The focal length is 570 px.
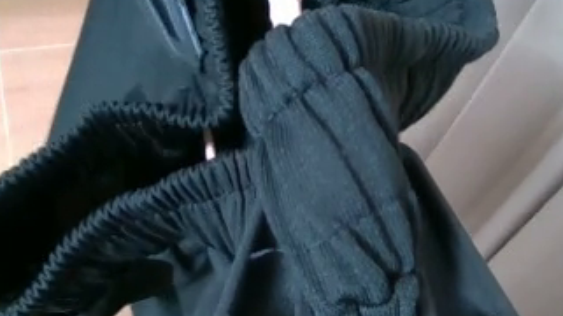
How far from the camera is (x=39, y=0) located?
1.686 meters

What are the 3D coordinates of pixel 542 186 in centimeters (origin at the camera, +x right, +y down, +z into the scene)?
(40.7, 4.5, 85.9)

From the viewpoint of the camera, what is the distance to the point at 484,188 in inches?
38.44

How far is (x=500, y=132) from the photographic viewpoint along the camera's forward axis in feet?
2.971

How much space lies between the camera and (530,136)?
850 mm

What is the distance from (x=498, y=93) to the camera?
0.888m

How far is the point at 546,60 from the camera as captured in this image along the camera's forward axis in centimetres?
78.5

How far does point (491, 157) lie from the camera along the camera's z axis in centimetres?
93.7

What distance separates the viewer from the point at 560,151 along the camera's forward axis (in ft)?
2.651

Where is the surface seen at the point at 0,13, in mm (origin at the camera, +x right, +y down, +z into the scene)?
(-793, -410, 1633)

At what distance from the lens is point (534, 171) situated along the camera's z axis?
86.2cm
